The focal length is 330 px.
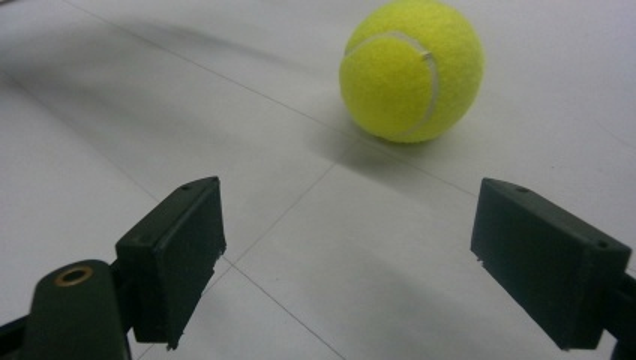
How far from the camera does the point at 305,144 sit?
181mm

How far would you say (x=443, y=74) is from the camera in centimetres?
13.2

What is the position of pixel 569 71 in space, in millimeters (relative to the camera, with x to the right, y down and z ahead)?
(167, -72, 215)

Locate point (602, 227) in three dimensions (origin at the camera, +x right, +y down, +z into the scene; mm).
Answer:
(123, 21, 140)

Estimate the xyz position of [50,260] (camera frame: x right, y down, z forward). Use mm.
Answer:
(-118, 36, 143)

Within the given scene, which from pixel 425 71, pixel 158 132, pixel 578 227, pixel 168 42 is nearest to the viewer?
pixel 578 227

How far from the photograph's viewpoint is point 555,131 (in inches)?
7.06

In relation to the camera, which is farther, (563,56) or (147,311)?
(563,56)

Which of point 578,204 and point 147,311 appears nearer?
point 147,311

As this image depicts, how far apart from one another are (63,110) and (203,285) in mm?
201

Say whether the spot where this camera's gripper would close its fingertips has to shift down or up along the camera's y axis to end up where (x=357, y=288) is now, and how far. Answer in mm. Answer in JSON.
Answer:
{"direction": "down", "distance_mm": 36}

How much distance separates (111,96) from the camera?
0.722ft

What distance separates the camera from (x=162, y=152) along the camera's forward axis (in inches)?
7.21

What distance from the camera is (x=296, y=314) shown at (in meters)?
0.123

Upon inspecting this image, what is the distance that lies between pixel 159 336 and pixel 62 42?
31.1 cm

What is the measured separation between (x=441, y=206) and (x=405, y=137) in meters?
0.036

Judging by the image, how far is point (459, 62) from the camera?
132 millimetres

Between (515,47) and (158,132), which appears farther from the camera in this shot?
(515,47)

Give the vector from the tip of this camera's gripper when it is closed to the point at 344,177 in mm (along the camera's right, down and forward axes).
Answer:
(5, -8, 52)

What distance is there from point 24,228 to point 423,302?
0.184 metres

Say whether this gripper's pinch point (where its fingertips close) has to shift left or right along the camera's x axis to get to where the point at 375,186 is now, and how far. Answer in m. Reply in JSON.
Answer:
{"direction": "right", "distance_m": 0.020}

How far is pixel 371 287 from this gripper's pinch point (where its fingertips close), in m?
0.041

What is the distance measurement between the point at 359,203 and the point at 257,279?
0.189ft

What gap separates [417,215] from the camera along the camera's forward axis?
14.8cm

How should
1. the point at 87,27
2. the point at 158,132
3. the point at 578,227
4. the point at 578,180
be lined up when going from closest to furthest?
the point at 578,227 → the point at 578,180 → the point at 158,132 → the point at 87,27

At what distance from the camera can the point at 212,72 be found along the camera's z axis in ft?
0.762

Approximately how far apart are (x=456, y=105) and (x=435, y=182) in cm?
3.9
